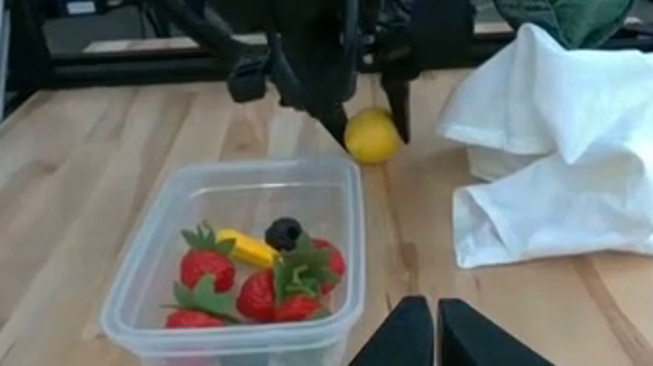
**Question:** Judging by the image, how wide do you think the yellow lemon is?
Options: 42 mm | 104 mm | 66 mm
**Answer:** 42 mm

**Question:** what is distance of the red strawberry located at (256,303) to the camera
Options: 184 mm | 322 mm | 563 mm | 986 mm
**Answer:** 322 mm

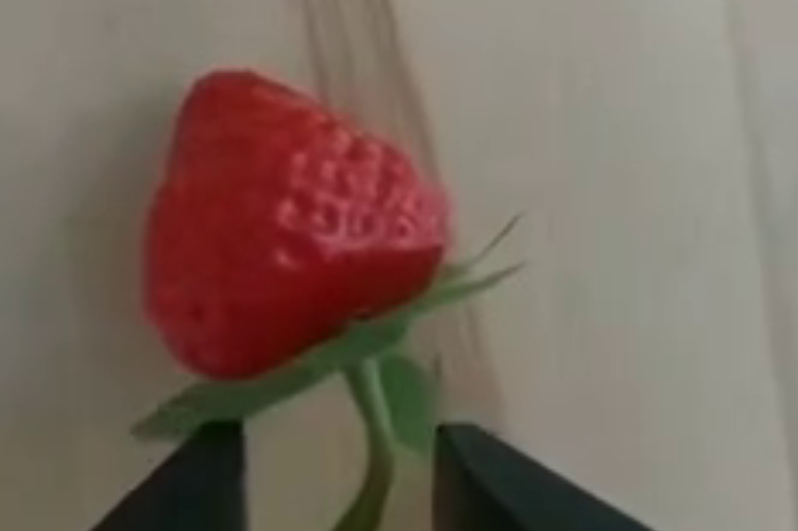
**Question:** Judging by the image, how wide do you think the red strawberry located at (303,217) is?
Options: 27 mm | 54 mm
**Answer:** 27 mm

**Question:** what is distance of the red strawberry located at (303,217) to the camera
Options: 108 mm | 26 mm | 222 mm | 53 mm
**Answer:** 108 mm

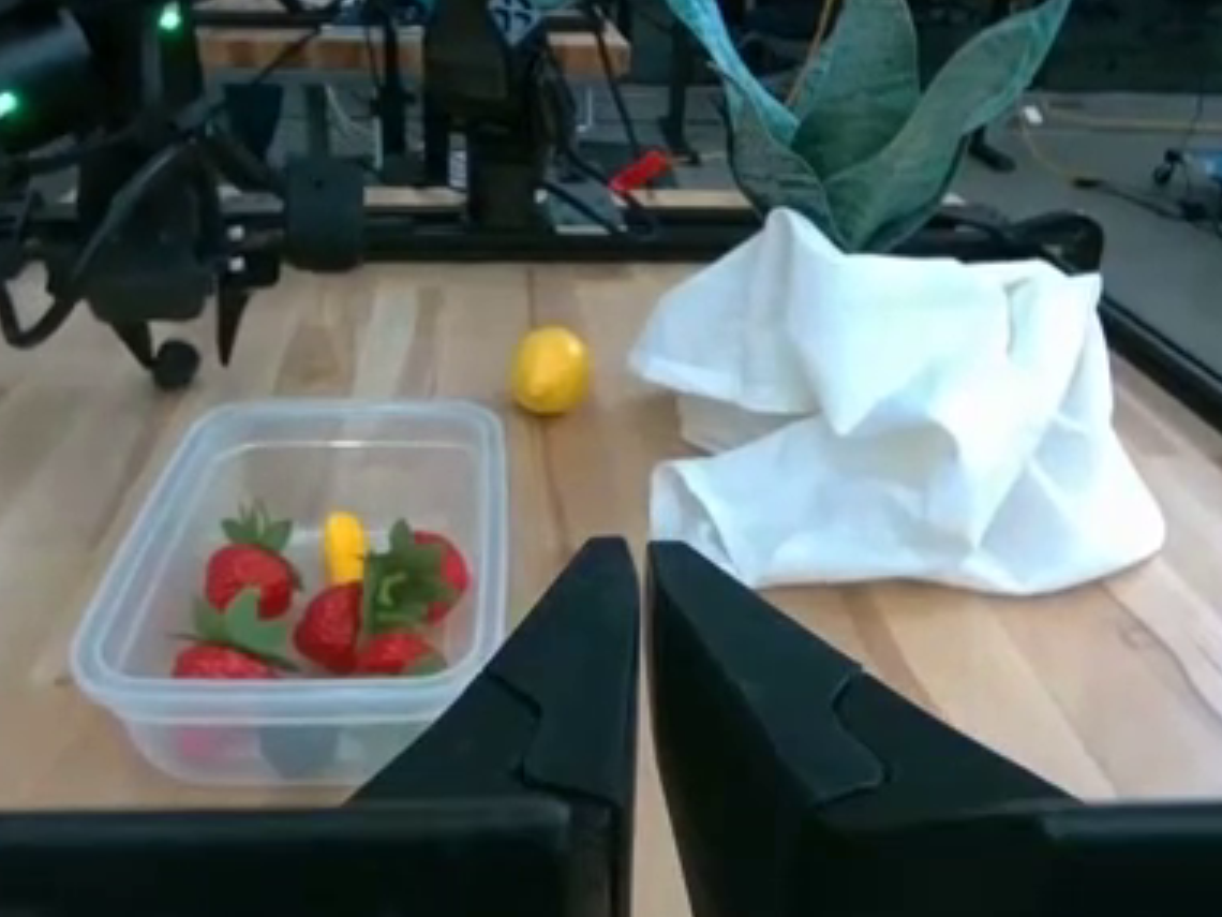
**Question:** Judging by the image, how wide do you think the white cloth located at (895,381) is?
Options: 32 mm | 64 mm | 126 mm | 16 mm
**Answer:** 126 mm

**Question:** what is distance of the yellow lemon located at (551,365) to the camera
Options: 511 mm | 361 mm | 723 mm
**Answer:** 511 mm

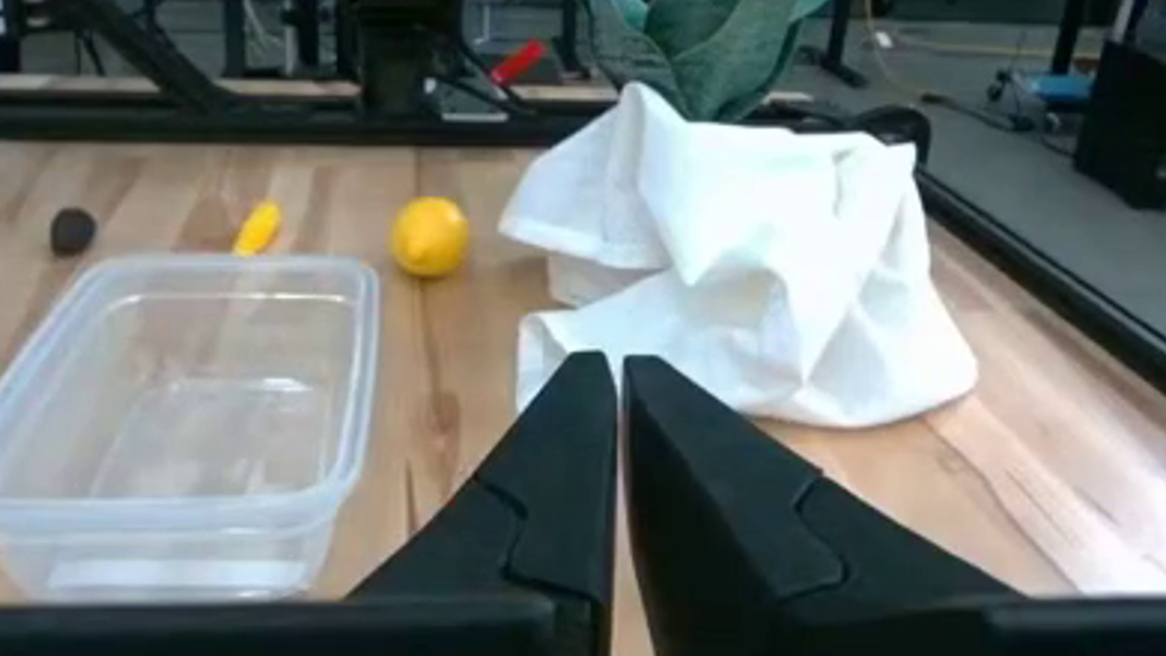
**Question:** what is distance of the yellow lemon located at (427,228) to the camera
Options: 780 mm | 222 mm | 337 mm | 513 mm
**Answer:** 513 mm

